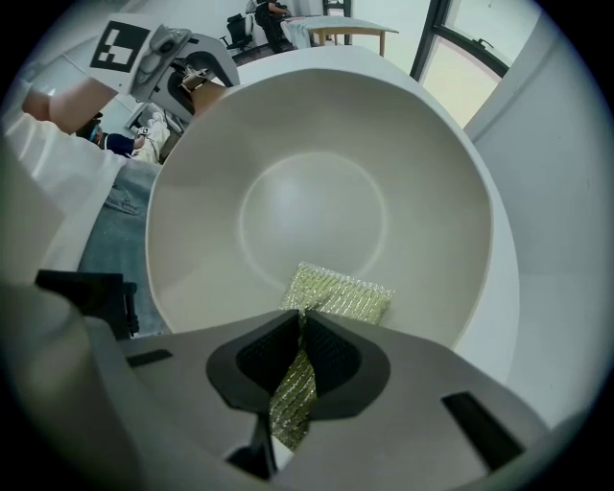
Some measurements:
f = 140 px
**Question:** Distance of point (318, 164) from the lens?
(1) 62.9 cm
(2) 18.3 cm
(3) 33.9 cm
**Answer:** 2

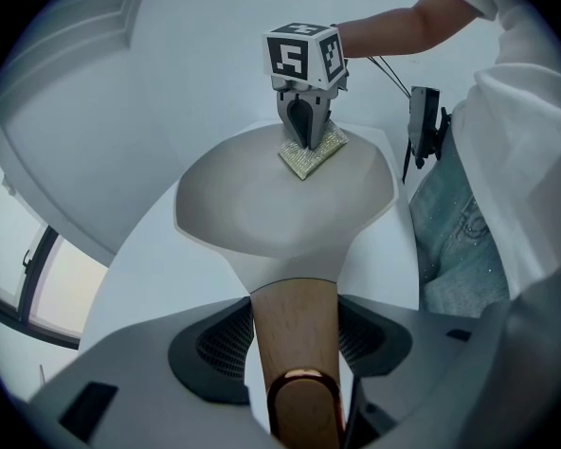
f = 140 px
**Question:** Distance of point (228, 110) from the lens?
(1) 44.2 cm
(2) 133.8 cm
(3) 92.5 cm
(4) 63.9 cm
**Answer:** 4

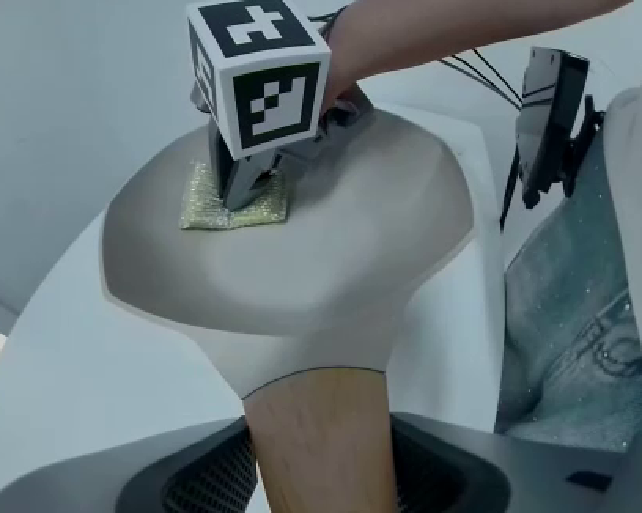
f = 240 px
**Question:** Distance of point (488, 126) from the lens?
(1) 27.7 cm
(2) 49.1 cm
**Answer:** 2

